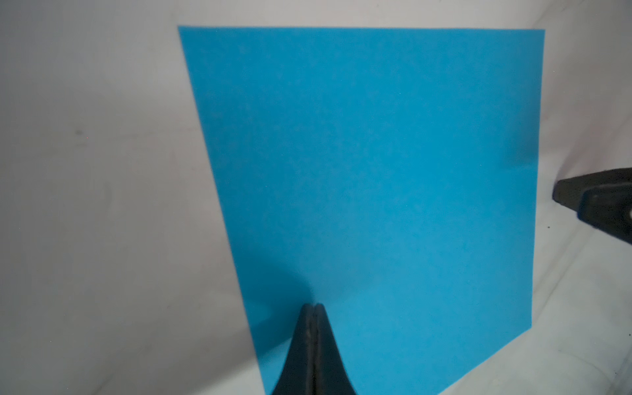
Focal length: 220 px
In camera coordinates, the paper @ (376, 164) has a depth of 3.9 in.
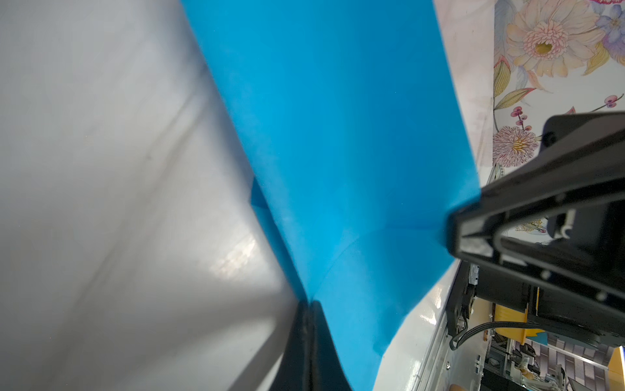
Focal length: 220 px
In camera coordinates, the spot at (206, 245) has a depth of 2.6 in.
